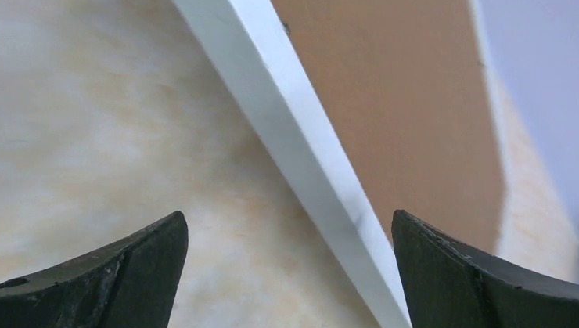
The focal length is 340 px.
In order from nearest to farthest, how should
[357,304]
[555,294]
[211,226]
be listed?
1. [555,294]
2. [211,226]
3. [357,304]

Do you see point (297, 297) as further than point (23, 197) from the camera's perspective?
Yes

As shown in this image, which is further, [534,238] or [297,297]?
[534,238]

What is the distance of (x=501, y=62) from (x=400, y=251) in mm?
623

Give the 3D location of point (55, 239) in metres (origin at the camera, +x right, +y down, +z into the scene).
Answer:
(-0.148, 0.048, 0.215)

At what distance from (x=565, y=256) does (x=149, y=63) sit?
0.778 m

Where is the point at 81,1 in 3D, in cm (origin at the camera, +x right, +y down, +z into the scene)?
(-15.1, -11.9, 25.0)

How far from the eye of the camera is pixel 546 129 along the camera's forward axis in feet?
2.048

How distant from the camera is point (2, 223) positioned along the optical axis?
0.203m

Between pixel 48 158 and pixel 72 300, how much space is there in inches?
7.43

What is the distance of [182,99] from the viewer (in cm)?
27.8

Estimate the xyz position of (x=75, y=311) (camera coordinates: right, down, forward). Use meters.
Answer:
(-0.046, 0.032, 0.072)

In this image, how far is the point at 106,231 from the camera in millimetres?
231

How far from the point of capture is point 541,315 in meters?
0.057

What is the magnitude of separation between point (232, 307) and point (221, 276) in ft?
0.085

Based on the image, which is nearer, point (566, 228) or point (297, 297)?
point (297, 297)

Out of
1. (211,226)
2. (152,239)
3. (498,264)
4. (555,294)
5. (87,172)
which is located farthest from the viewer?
(211,226)

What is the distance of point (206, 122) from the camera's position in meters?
0.285

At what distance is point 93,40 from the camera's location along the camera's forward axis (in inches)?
9.81

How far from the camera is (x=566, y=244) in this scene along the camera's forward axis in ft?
2.098

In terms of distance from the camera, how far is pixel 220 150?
0.940 ft

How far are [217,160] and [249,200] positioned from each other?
4.4 cm

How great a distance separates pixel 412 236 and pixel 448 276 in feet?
0.098
